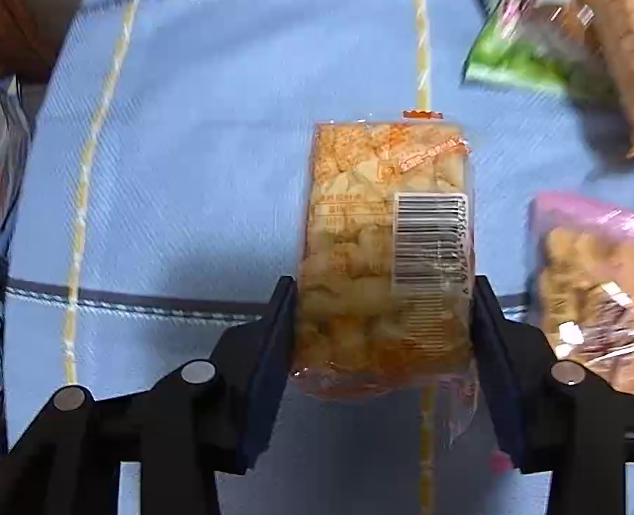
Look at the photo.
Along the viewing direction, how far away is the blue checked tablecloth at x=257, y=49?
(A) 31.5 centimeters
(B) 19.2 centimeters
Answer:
B
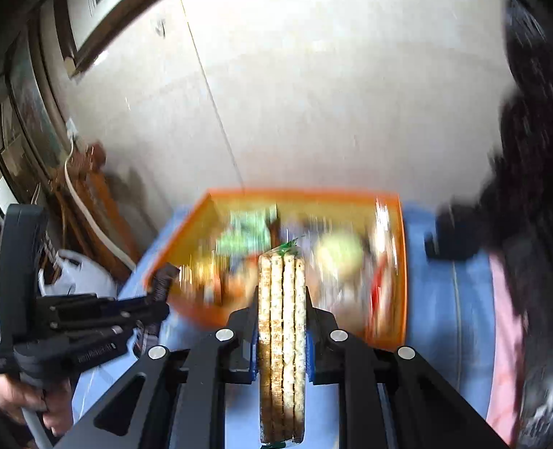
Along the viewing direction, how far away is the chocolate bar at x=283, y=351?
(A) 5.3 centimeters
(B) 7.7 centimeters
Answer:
B
